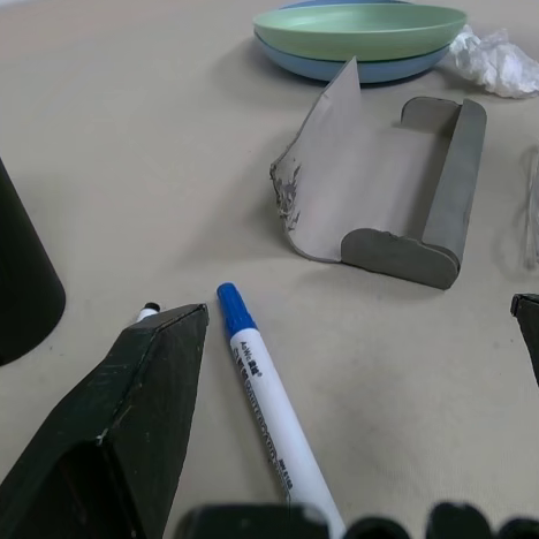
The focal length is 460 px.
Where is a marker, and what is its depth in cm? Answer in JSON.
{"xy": [290, 455], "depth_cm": 12.5}
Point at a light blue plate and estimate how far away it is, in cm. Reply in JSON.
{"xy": [373, 71], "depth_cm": 31.7}
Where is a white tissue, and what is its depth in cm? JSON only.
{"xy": [491, 61], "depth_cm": 32.1}
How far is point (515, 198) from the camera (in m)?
0.232
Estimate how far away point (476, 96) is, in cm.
32.4
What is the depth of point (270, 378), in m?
0.143
